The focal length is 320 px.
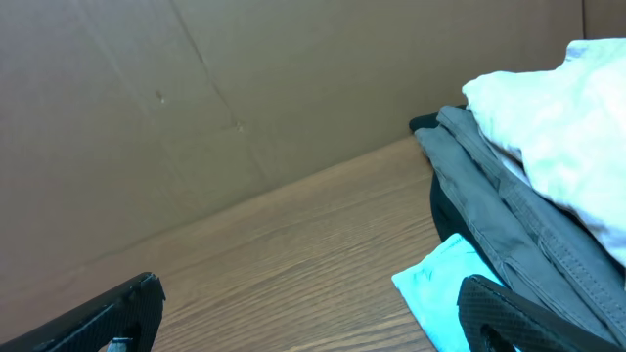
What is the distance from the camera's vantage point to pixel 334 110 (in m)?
0.611

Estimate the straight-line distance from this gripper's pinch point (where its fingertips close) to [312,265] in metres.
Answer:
0.314

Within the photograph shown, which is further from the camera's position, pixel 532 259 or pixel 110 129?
pixel 110 129

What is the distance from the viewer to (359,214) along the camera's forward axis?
454 mm

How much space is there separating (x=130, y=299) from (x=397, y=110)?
1.981 ft

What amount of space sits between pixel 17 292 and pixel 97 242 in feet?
0.784

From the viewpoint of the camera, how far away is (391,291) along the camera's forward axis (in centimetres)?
31.6

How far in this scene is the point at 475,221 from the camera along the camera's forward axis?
0.975ft

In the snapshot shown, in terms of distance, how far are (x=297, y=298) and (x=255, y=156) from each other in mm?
343

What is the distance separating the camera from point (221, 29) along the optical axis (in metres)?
0.538

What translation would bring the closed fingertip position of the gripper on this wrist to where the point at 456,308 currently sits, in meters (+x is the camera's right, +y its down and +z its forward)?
(0.122, 0.077, 0.168)

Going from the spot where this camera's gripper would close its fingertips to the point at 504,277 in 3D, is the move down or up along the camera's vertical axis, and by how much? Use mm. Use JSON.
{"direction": "down", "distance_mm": 47}

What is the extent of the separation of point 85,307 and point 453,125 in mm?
479

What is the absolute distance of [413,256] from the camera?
34.5 cm

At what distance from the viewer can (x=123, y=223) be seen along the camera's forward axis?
670 millimetres

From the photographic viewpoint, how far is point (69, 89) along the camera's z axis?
1.819 feet

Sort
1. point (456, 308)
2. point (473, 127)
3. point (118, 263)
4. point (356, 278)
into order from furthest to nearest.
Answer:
point (118, 263) → point (473, 127) → point (356, 278) → point (456, 308)

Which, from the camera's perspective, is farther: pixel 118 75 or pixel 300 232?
pixel 118 75

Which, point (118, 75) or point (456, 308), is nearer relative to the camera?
point (456, 308)

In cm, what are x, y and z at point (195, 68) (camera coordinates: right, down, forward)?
(-20.4, -18.7, 56.0)

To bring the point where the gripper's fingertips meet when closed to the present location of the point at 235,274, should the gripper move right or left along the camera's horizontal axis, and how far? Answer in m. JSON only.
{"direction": "left", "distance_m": 0.106}

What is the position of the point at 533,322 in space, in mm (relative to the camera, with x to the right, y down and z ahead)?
(46, 30, 65)

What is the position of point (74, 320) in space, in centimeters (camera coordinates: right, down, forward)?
(-4.8, 2.9, 6.4)

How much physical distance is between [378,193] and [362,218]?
6.0 centimetres

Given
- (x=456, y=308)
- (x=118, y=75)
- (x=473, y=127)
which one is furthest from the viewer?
(x=118, y=75)

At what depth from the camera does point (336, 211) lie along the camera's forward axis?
486mm
